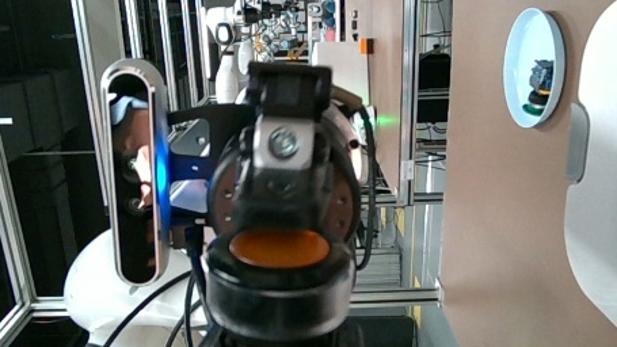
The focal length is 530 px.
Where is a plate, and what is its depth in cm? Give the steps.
Pixel: (536, 39)
Endpoints: (534, 8), (534, 125)
Apparent span = 125 - 8 = 117 px
Real span: about 17.7 cm
Distance = focal length * real span / apparent span = 530 * 17.7 / 117 = 80.2 cm
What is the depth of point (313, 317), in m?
0.123
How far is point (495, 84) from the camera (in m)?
1.004
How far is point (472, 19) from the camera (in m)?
1.136
